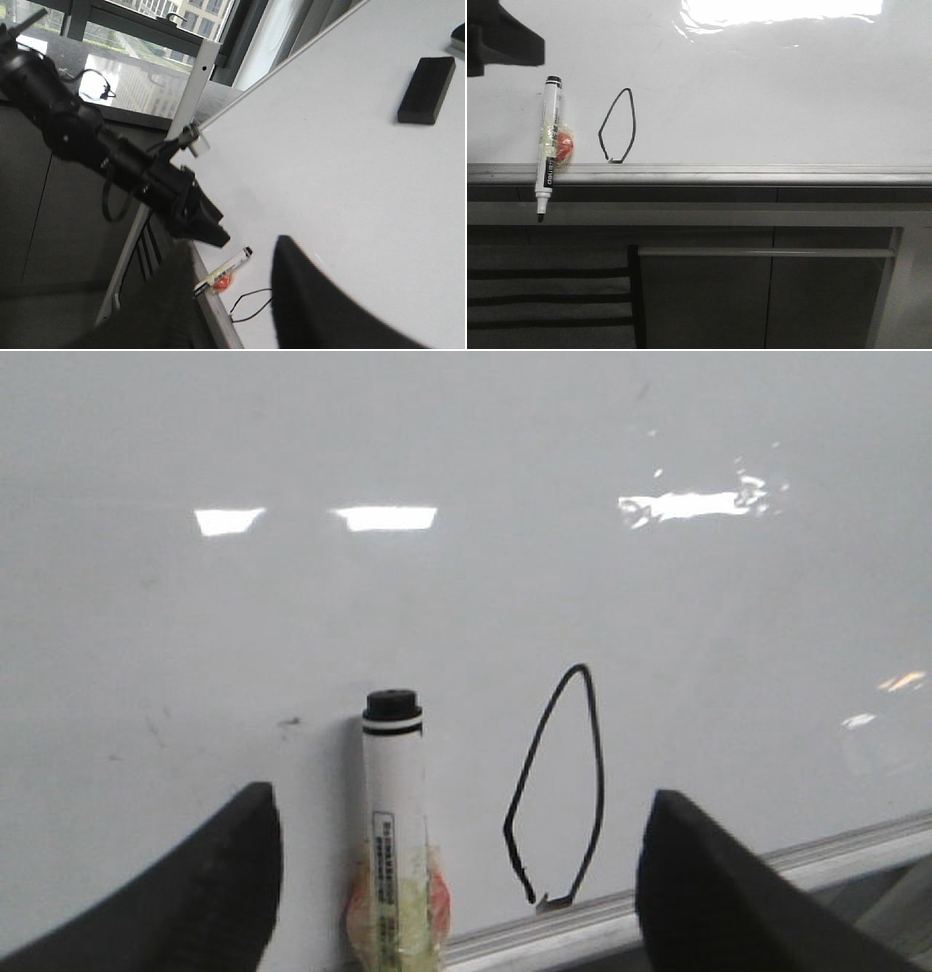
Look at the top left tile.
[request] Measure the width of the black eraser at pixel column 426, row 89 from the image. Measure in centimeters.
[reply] around 5.3 cm
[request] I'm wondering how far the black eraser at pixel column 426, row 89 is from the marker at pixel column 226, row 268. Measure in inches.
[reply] around 15.5 in
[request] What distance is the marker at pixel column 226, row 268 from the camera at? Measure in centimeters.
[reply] around 52.9 cm
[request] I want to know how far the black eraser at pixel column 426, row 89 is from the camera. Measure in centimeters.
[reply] around 52.1 cm
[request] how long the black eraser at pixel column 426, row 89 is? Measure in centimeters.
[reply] around 11.2 cm
